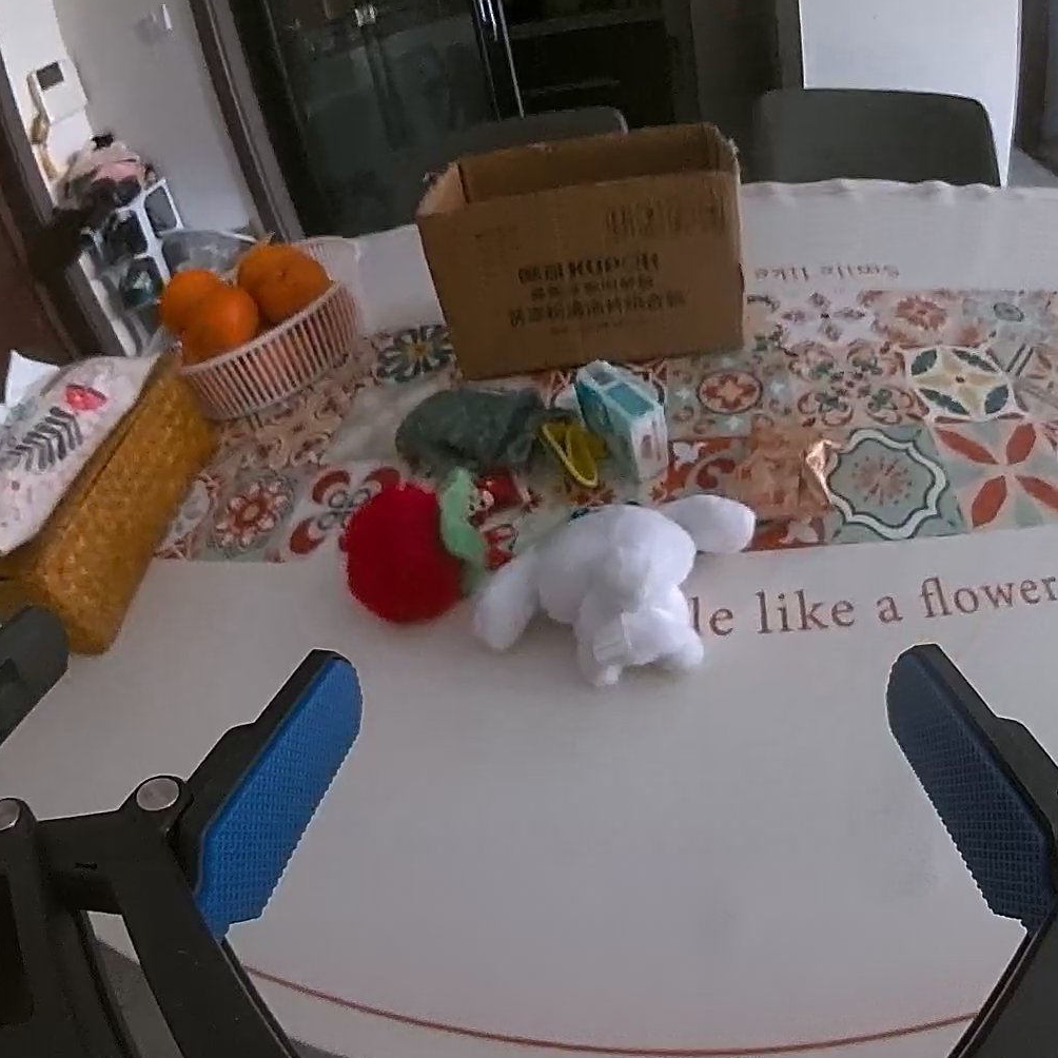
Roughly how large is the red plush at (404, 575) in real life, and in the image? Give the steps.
True size ≈ 7.6 cm
Endpoints: (375, 494), (421, 620)
Size in the image = √((421 − 375)² + (620 − 494)²) = 134 px
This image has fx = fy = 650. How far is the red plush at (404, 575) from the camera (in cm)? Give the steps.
Distance = focal length × true size ÷ size in the image = 650 × 7.6 ÷ 134 = 36.9 cm
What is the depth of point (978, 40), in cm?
120.0
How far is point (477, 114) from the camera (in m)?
1.559
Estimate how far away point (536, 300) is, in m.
0.475
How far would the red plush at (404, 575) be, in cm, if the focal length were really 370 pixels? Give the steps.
Distance = focal length × true size ÷ size in the image = 370 × 7.6 ÷ 134 = 21.0 cm
